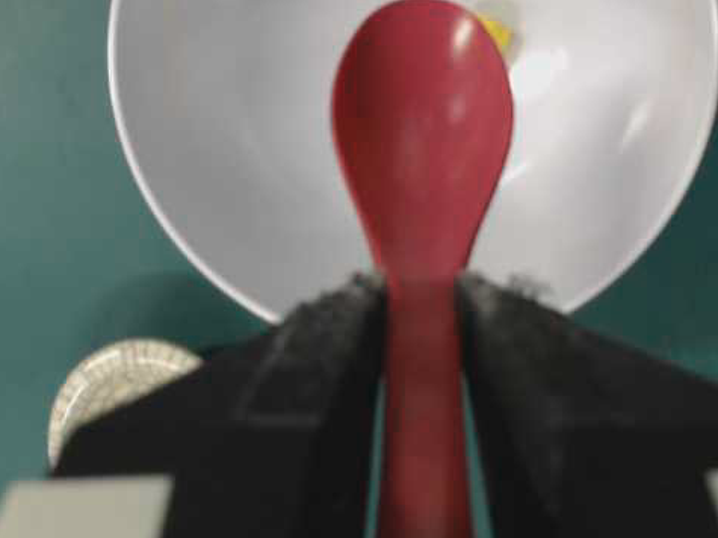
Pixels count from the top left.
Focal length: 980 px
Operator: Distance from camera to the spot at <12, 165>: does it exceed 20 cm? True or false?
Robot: true
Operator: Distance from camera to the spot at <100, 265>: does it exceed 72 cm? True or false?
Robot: false
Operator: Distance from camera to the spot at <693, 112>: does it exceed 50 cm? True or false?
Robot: false
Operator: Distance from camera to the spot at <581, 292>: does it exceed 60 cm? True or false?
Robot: false
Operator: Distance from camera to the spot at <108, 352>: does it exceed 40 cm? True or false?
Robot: false
